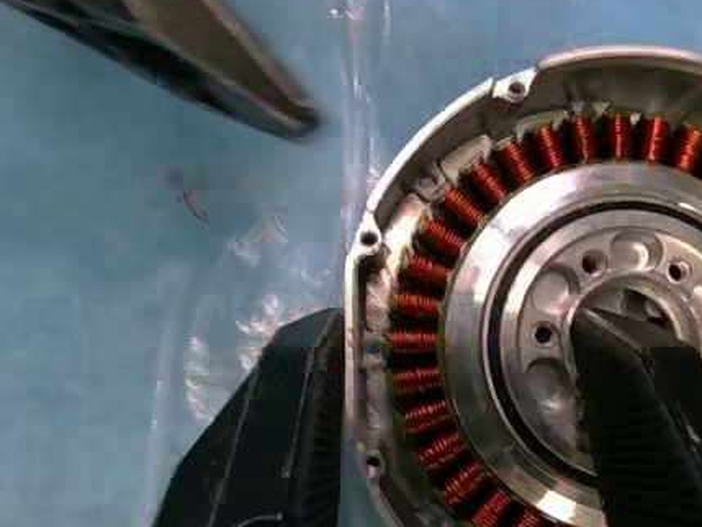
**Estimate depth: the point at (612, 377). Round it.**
Roughly 3 inches from the viewpoint.

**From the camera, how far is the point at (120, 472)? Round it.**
5 inches.

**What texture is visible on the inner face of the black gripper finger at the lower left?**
Fine parallel ridges

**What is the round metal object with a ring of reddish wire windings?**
An electric motor stator in its housing

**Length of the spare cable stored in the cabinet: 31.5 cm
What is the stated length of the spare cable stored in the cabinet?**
The stated length of the spare cable is 31.5 cm.

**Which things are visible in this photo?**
A metal motor part with copper-coloured coils, black gripper fingers, a blurred dark object and a small reddish strand are visible on a blue surface.

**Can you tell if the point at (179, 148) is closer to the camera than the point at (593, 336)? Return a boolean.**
false

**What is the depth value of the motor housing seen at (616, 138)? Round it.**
Approximately 4 inches.

